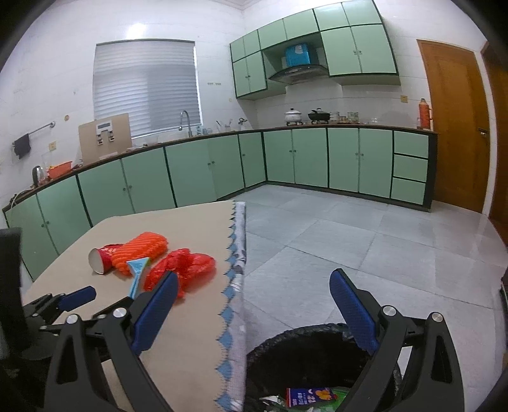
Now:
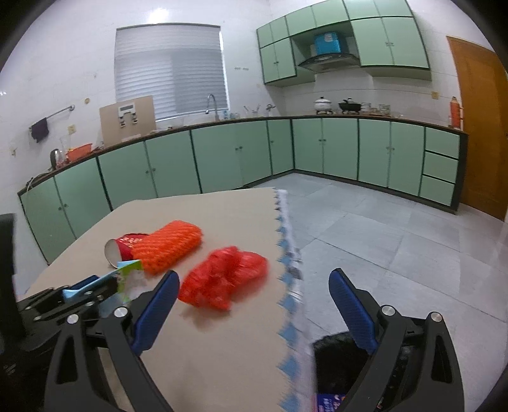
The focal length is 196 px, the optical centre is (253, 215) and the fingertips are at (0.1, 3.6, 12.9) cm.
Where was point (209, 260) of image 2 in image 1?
[166, 259]
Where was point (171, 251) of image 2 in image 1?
[141, 256]
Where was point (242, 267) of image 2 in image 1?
[193, 265]
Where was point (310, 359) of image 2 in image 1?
[243, 334]
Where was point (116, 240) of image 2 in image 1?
[99, 250]
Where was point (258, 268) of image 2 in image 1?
[206, 266]
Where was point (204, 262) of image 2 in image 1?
[162, 260]
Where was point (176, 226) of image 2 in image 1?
[146, 236]
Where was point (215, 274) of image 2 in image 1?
[170, 269]
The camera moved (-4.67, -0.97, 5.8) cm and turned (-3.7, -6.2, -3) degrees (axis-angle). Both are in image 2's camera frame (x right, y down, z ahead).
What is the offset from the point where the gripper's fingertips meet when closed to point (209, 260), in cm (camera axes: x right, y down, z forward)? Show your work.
In image 1: (166, 259)
Lens distortion: too large to triangulate
Estimated depth ≈ 19.4 cm
Right of the camera ≈ -4.6 cm
Down from the camera ≈ 4.6 cm
From the fingertips = (right, down, depth) − fingertips = (-4.6, 4.6, 19.4) − (0.1, 3.6, 12.9) = (-4.7, 1.0, 6.5) cm
Would closing now pinch that exact spot? no
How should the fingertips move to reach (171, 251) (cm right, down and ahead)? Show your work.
In image 1: (141, 256)
Lens distortion: too large to triangulate
Estimated depth ≈ 25.8 cm
Right of the camera ≈ -11.8 cm
Down from the camera ≈ 5.0 cm
From the fingertips = (right, down, depth) − fingertips = (-11.8, 5.0, 25.8) − (0.1, 3.6, 12.9) = (-11.9, 1.4, 12.9) cm
Would closing now pinch that exact spot? no
